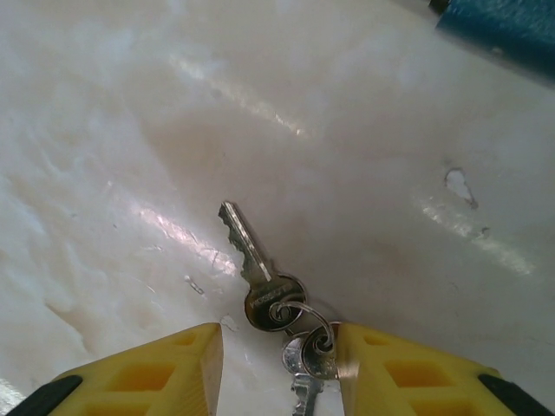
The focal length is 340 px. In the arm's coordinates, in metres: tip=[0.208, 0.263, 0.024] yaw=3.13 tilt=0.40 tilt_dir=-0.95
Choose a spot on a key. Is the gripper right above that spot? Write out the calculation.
Key: at (250, 255)
Spot straight below the gripper: (288, 323)
Error right in the picture ≈ -0.013 m
Error up in the picture ≈ 0.020 m
Picture right, in the arm's axes = (cos(yaw), sin(yaw)) = (cos(3.13), sin(3.13)) = (-1.000, 0.012)
Picture up, in the arm's axes = (-sin(yaw), cos(yaw)) = (-0.012, -1.000)
Move = error right × picture right + error up × picture up = -0.013 × (-1.000, 0.012) + 0.020 × (-0.012, -1.000) = (0.013, -0.020) m
New position = tip + move = (0.208, 0.263) + (0.013, -0.020) = (0.221, 0.243) m
Length of the move = √(0.013² + (-0.020)²) = 0.024 m
Lined up (within 0.02 m)? 0.024 ≥ 0.02, so no
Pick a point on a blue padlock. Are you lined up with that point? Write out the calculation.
Blue padlock: at (503, 26)
Spot straight below the gripper: (288, 323)
Error right in the picture ≈ 0.049 m
Error up in the picture ≈ 0.077 m
Picture right, in the arm's axes = (cos(yaw), sin(yaw)) = (cos(3.13), sin(3.13)) = (-1.000, 0.012)
Picture up, in the arm's axes = (-sin(yaw), cos(yaw)) = (-0.012, -1.000)
Move = error right × picture right + error up × picture up = 0.049 × (-1.000, 0.012) + 0.077 × (-0.012, -1.000) = (-0.050, -0.076) m
New position = tip + move = (0.208, 0.263) + (-0.050, -0.076) = (0.158, 0.187) m
Length of the move = √((-0.050)² + (-0.076)²) = 0.091 m
Lined up (within 0.02 m)? 0.091 ≥ 0.02, so no
